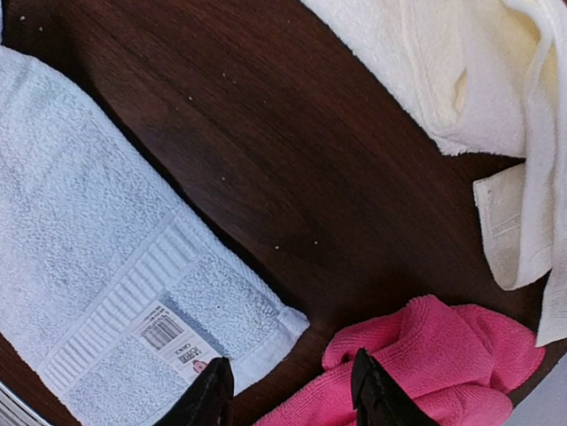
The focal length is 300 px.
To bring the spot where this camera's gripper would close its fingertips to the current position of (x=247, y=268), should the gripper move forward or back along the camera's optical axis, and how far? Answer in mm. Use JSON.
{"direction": "forward", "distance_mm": 36}

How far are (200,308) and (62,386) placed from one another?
0.137 meters

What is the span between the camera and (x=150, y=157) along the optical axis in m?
0.117

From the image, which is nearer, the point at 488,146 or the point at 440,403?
the point at 488,146

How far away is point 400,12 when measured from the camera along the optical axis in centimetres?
9.3

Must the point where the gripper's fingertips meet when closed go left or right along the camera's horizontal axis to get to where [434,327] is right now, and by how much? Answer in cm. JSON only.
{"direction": "right", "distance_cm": 6.1}

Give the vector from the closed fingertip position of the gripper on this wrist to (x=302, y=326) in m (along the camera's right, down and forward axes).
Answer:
(0.005, 0.000, 0.043)

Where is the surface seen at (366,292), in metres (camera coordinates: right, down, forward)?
(0.037, 0.038, 0.133)

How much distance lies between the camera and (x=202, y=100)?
0.113m

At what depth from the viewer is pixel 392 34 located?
97mm

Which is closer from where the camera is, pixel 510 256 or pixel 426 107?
pixel 426 107

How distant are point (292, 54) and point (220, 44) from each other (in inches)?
1.18

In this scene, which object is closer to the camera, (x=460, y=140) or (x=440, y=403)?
(x=460, y=140)

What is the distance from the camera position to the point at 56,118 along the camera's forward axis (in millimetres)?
109

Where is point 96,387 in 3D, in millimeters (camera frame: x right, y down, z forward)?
(-124, 114, 144)

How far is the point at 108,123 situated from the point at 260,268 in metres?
0.093

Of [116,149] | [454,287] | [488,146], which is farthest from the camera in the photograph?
[454,287]

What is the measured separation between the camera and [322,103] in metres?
0.114

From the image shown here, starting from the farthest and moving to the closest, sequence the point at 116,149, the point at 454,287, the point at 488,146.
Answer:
the point at 454,287, the point at 116,149, the point at 488,146

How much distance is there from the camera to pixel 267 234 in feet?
0.417

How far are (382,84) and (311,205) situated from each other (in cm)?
5.9

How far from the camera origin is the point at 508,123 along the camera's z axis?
0.085 m

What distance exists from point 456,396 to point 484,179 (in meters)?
0.111

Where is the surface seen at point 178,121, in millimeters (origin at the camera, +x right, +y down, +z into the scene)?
(-45, -37, 114)

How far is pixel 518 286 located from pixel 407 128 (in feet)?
0.329

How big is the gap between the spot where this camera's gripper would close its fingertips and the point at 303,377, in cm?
6.2

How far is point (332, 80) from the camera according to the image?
0.113 m
